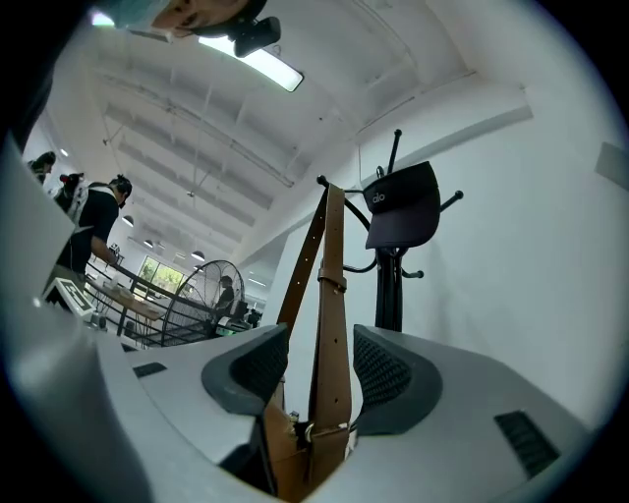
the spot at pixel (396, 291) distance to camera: 27.0 cm
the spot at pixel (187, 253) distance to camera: 437.8 cm
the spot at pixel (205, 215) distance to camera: 363.1 cm
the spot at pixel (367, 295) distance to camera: 63.5 cm
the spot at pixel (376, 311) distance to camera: 26.9 cm
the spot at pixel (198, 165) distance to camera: 231.6 cm
